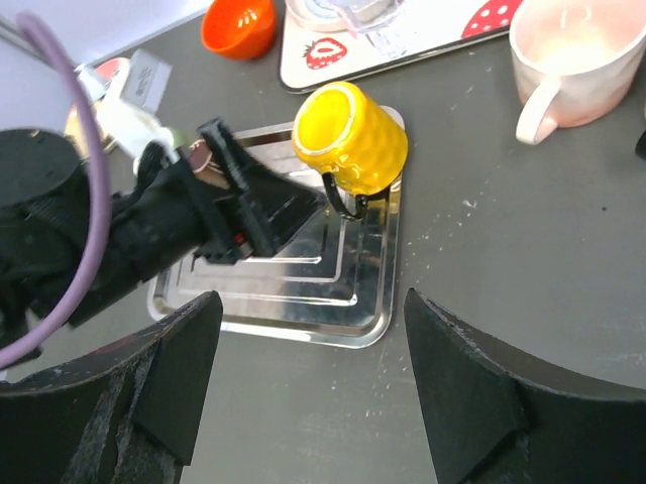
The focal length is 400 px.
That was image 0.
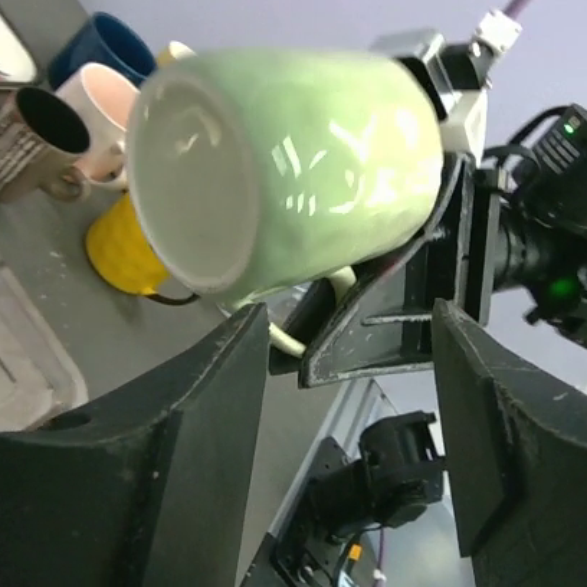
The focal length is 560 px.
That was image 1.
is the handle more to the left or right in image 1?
left
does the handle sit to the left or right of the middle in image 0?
right
